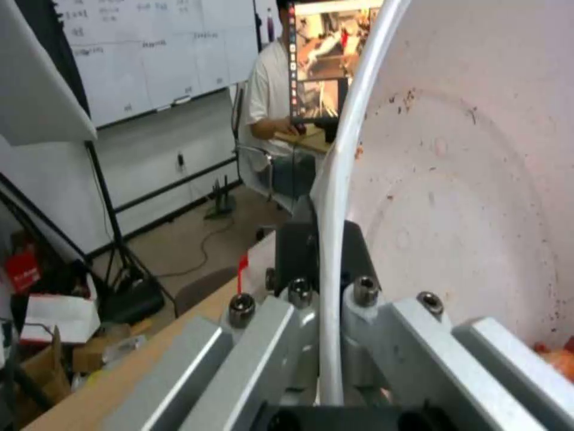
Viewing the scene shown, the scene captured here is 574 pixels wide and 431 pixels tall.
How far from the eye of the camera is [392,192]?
0.20 m

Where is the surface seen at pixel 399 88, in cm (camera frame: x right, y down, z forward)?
(7.3, -6.3, 18.8)

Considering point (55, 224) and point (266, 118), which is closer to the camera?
point (266, 118)

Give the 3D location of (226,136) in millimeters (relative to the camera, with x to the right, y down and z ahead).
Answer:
(-637, -648, 3080)

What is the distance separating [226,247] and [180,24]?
4.777 ft

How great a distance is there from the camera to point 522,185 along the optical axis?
0.20 m

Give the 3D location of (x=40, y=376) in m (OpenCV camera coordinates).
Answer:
(-1.085, 0.524, 1.259)

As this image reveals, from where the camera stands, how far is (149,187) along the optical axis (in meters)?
2.65

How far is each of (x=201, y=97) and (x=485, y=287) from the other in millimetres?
2884

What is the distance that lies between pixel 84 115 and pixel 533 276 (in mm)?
1493

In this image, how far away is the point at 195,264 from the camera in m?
2.28

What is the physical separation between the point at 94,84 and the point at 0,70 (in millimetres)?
1075

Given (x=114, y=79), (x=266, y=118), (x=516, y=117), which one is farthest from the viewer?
(x=114, y=79)

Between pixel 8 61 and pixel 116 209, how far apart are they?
1.49m

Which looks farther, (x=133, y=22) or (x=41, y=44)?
(x=133, y=22)

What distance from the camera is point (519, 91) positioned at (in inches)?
7.13

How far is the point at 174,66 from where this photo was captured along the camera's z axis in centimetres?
244.3

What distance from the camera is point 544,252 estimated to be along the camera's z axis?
7.77 inches

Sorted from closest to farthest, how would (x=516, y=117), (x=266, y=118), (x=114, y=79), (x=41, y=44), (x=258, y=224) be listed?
(x=516, y=117)
(x=41, y=44)
(x=266, y=118)
(x=114, y=79)
(x=258, y=224)

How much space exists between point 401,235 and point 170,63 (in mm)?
2645

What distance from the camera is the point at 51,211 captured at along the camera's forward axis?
224.0 centimetres

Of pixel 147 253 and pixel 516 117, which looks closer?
pixel 516 117

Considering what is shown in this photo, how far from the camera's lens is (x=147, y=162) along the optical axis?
2597mm
